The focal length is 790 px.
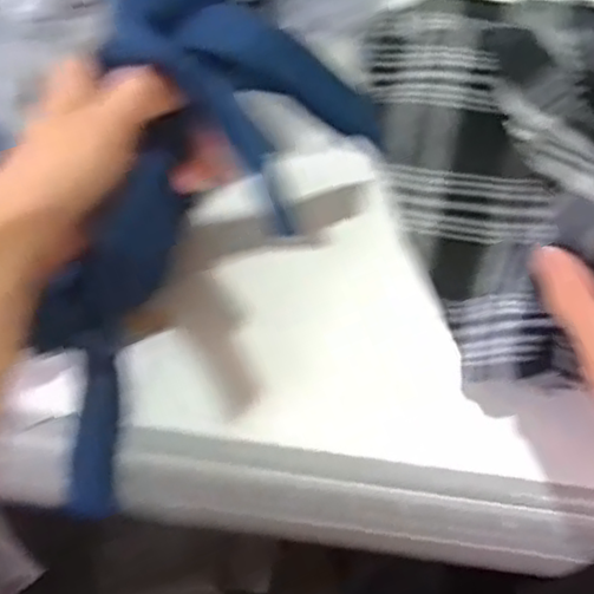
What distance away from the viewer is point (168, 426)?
397 mm

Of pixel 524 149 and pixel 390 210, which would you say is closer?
pixel 524 149

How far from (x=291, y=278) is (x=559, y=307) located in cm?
14.2

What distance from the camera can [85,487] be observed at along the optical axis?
397 millimetres

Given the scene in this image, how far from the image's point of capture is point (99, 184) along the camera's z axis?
346 mm

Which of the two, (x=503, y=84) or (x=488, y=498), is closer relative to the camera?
(x=488, y=498)

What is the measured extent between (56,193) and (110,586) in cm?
80.1

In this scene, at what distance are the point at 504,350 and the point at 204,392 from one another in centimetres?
15.1

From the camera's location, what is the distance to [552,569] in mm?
384

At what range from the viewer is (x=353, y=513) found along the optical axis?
15.39 inches

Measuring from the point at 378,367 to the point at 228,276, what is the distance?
0.303ft

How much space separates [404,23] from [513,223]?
142 mm

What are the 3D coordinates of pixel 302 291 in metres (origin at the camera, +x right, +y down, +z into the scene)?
(0.003, -0.003, 0.420)

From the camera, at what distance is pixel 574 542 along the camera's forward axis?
1.222 ft

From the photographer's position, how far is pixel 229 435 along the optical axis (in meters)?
0.404

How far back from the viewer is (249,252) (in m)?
0.423

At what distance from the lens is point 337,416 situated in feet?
1.345

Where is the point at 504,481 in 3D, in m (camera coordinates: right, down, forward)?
(0.101, 0.090, 0.379)

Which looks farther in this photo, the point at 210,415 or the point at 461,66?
the point at 461,66

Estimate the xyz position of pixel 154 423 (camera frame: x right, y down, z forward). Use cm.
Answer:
(-7.1, 6.3, 39.6)

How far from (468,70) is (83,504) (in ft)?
1.017
